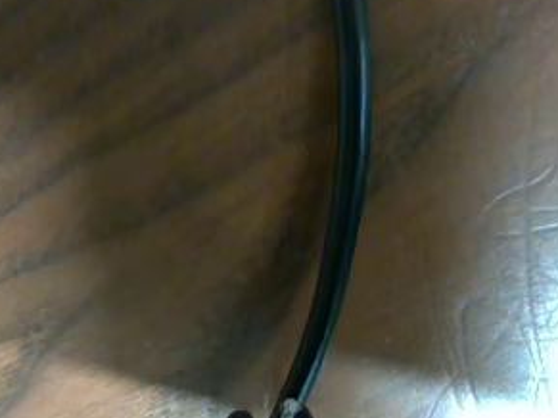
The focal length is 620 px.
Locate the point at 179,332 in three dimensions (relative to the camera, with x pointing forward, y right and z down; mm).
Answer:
(108, -18, 22)

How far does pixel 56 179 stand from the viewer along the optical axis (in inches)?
4.14

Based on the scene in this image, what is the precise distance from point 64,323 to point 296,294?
0.044 m

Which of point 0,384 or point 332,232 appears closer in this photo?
point 332,232

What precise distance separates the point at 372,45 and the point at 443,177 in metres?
0.022

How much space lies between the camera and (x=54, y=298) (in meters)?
0.111

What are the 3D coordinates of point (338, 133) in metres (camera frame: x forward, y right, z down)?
(0.094, 0.009, -0.011)

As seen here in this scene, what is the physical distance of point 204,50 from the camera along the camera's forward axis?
9.5 centimetres

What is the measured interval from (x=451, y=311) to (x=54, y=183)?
0.226 ft

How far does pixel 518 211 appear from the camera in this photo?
0.301 ft

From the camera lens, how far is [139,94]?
0.099 meters

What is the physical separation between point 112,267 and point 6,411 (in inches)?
1.63

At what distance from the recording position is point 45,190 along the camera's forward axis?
4.18 inches

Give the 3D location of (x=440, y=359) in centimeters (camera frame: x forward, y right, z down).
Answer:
(9.9, 2.6, 2.4)

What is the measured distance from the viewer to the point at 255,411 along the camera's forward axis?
108 mm

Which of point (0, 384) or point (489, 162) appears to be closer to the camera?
point (489, 162)

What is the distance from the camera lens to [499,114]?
0.089 m

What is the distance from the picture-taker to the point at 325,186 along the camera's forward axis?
0.316ft

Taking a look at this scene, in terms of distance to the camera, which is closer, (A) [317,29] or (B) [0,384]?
(A) [317,29]

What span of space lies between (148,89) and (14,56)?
0.078 ft

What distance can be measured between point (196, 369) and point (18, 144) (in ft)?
0.162
